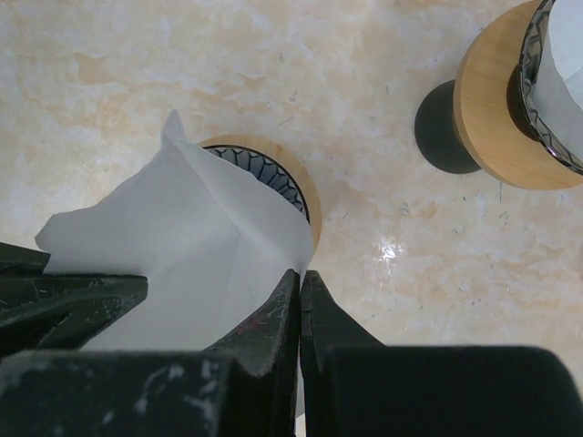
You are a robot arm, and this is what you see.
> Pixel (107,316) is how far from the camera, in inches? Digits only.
5.8
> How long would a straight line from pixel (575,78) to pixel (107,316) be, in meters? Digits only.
0.217
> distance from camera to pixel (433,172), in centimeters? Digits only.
38.6
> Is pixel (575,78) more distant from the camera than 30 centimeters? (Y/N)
N
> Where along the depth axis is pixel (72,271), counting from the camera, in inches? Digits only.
5.4
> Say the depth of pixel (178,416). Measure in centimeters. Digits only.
3.0
